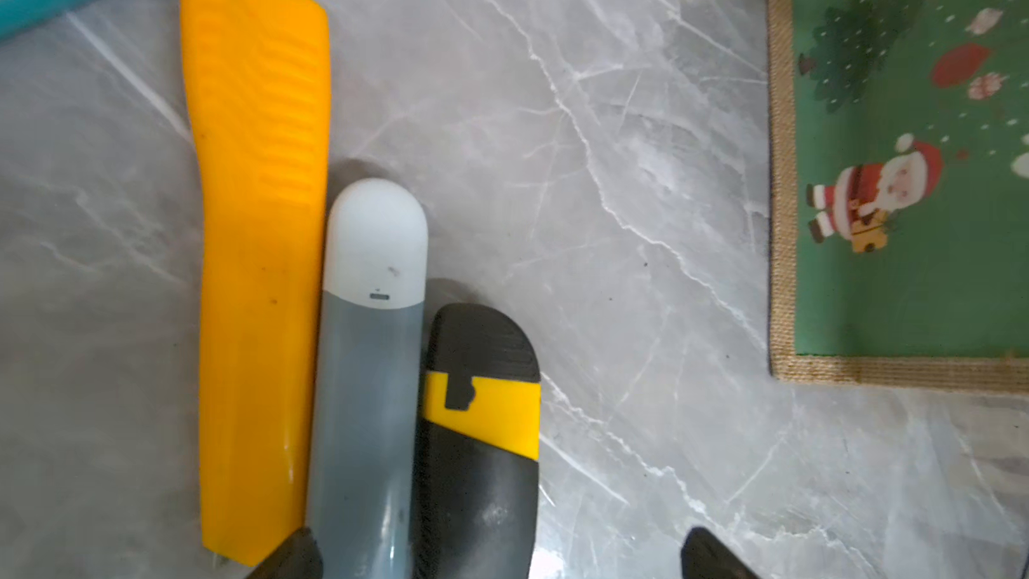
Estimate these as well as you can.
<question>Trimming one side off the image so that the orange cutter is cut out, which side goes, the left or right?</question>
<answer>left</answer>
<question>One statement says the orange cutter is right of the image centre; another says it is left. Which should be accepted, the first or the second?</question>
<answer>the second</answer>
